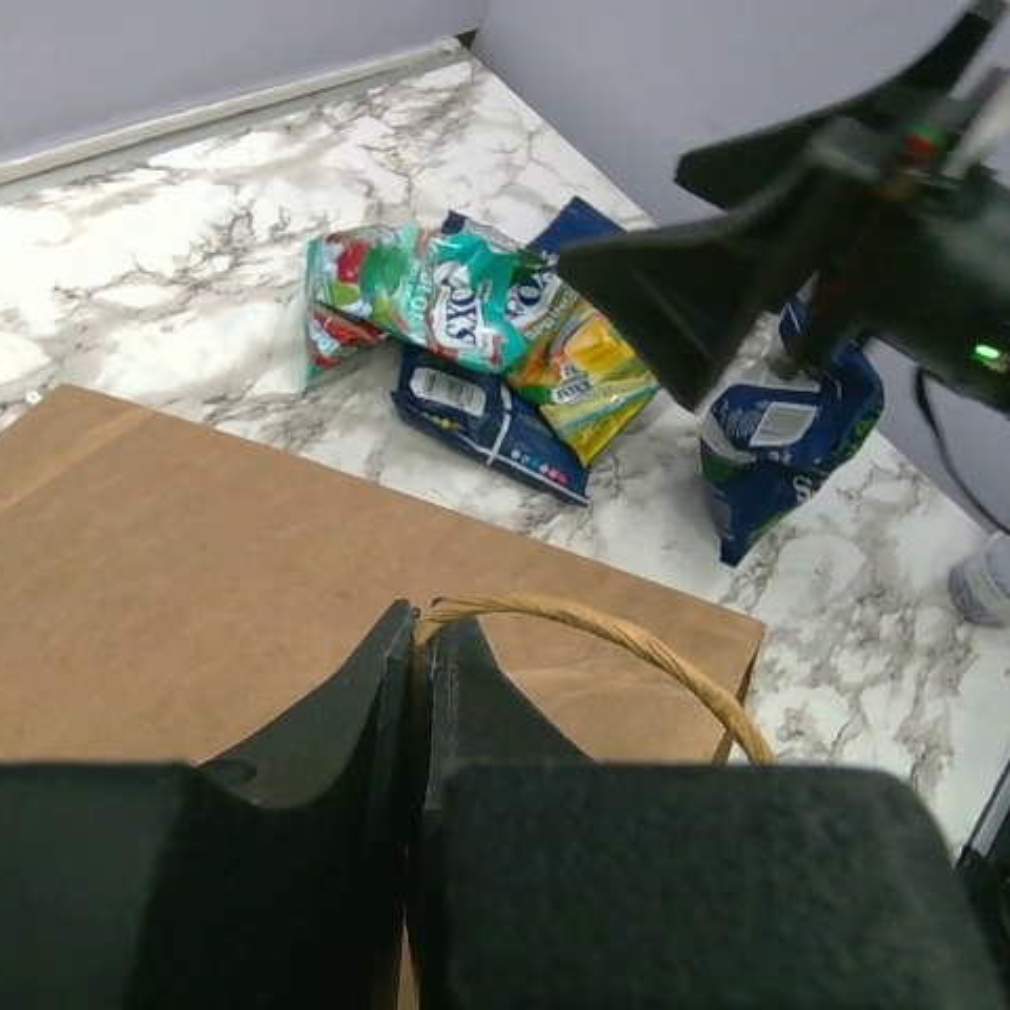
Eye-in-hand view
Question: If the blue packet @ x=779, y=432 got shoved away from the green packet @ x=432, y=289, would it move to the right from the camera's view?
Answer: yes

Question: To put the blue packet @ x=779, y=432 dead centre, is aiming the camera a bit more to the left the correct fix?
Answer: no

